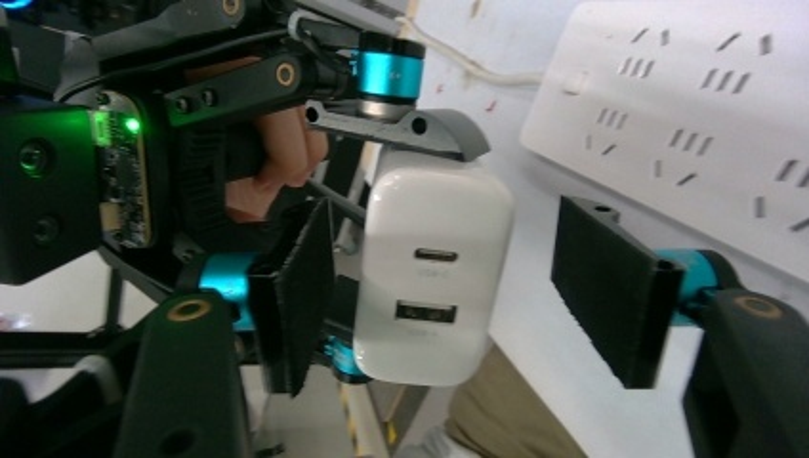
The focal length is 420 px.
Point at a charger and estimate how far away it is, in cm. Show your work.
Location: (439, 220)
Edge pixels: (362, 262), (498, 279)
Apparent size = sqrt((498 - 362)**2 + (279 - 262)**2) = 137 px
True size ~ 2.1 cm
Distance from the camera = focal length * true size / apparent size = 420 * 2.1 / 137 = 6.4 cm
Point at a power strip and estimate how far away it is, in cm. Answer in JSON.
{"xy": [670, 115], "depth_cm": 17.7}
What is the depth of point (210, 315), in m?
0.079
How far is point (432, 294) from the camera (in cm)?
6.6
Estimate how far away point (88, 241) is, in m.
0.105
